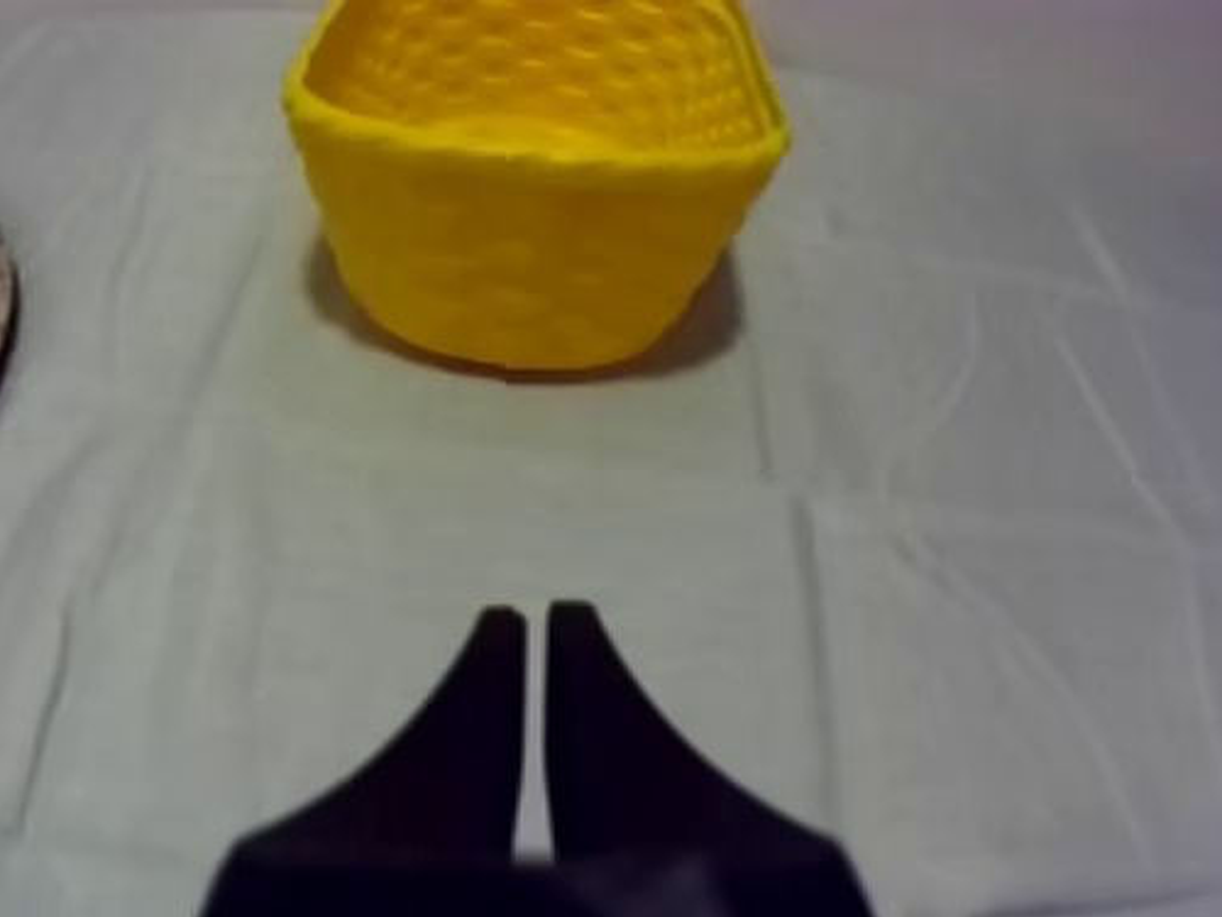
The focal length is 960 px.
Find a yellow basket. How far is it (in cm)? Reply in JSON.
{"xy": [531, 260], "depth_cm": 31.5}
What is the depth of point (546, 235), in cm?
30.6
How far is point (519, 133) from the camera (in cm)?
47.9
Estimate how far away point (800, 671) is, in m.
0.300
